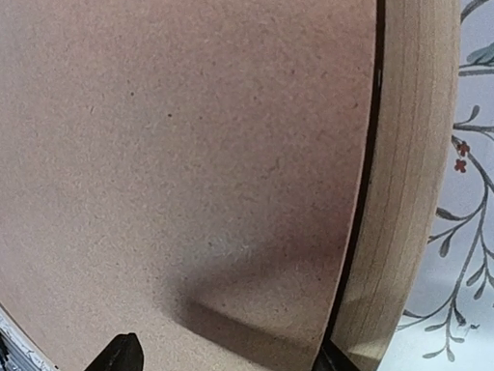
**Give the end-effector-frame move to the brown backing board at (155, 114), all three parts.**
left by 2.1cm, then up by 6.1cm, then forward by 4.8cm

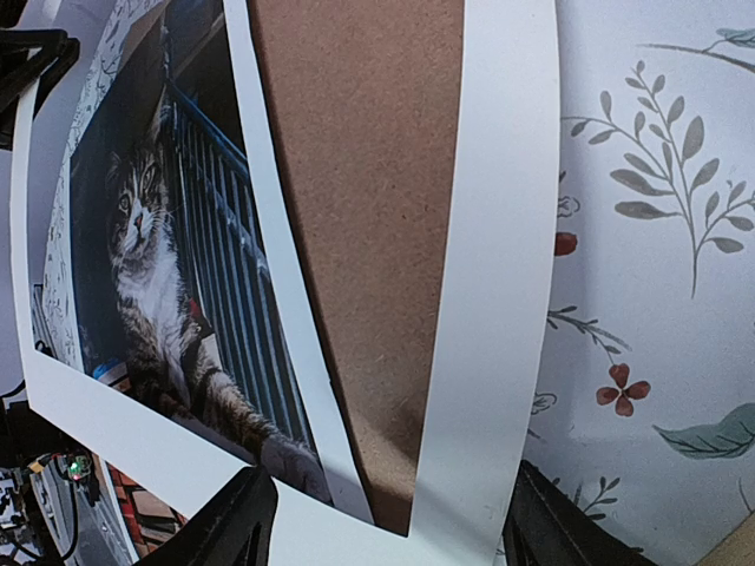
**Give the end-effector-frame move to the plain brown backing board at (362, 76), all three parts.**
left by 0.6cm, then up by 9.6cm, then forward by 7.1cm

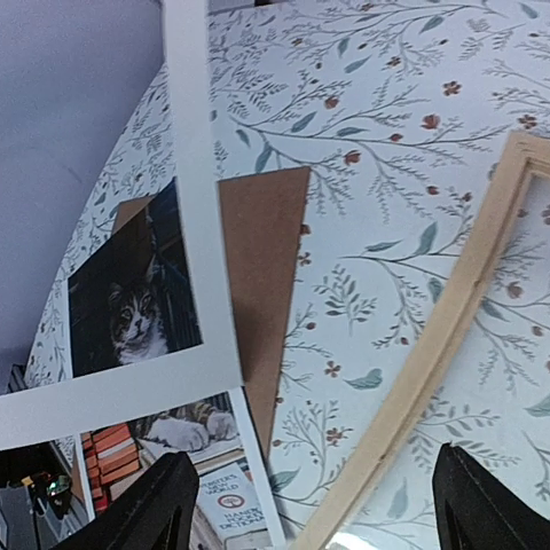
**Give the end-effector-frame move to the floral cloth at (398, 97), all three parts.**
right by 8.1cm, then up by 9.3cm, then forward by 29.1cm

